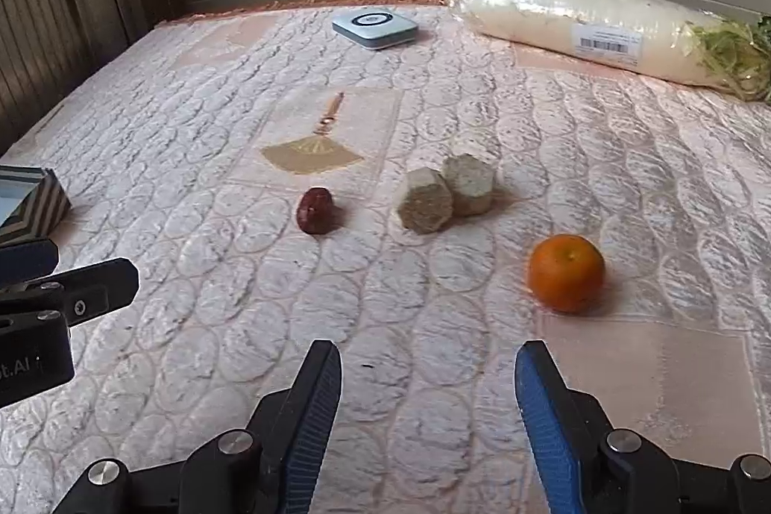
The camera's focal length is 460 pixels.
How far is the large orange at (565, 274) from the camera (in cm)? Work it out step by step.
Actual size ≈ 3.3 cm
Edge pixels: (560, 312), (571, 235)
Size in the image = sqrt((571 - 560)^2 + (312 - 235)^2) = 78 px
Distance from the camera = focal length * actual size / size in the image = 460 * 3.3 / 78 = 19.5 cm
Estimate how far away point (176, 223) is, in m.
0.251
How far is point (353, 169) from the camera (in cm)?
27.6
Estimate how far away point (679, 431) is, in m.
0.146
